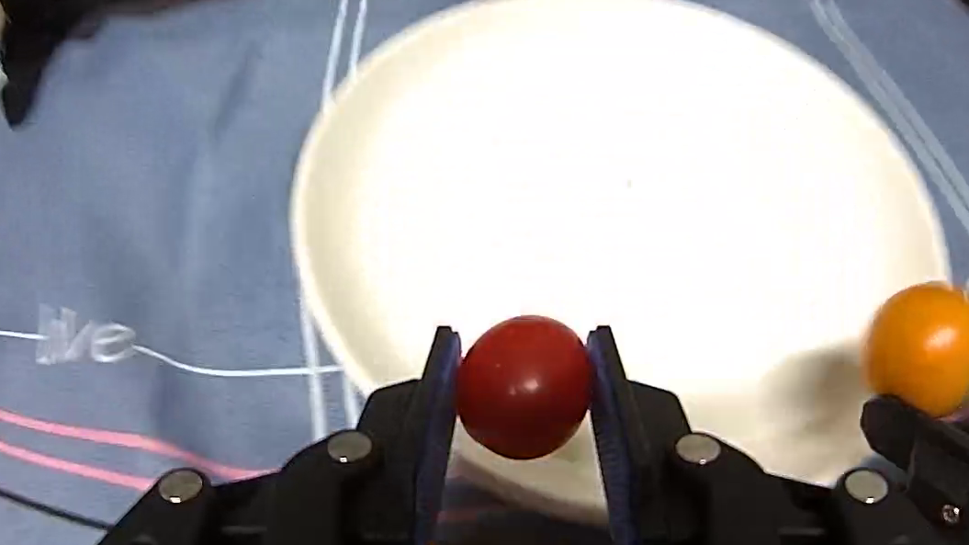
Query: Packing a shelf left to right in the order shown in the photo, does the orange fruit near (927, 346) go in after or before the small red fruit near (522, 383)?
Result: after
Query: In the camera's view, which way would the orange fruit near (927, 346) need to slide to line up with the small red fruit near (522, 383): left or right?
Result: left
